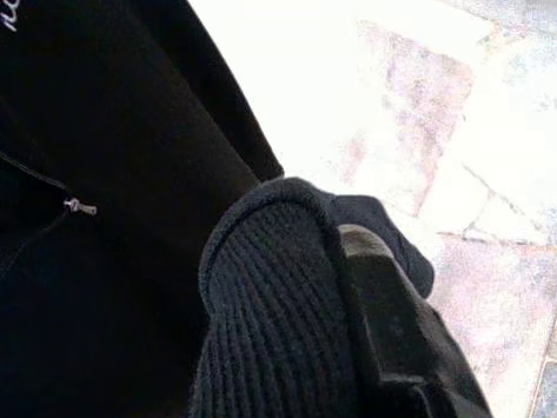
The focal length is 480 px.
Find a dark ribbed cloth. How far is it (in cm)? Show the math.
Pixel: (257, 258)
Edge pixels: (207, 340), (350, 344)
Apparent size = sqrt((350 - 207)**2 + (344 - 340)**2) = 143 px
Real size ~ 2.0 cm
Distance = focal length * real size / apparent size = 480 * 2.0 / 143 = 6.7 cm
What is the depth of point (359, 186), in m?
0.686
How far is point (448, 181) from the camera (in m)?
0.662
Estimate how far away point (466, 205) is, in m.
0.649
